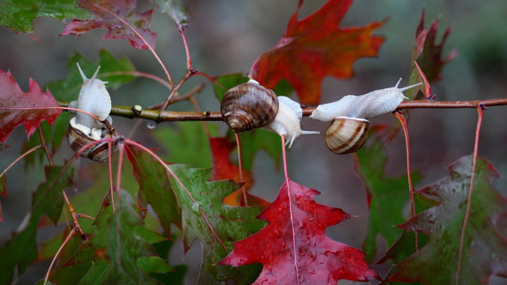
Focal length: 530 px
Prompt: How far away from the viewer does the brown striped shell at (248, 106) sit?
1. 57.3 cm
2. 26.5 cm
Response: 2.

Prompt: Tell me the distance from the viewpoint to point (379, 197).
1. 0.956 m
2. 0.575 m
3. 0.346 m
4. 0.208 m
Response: 3.

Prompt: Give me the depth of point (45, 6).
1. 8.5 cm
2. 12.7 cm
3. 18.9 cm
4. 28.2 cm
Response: 4.

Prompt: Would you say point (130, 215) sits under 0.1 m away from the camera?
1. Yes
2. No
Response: 2.

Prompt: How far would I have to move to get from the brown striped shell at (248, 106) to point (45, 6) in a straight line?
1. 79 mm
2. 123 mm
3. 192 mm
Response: 2.

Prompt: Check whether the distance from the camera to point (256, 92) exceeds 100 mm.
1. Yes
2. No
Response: 1.

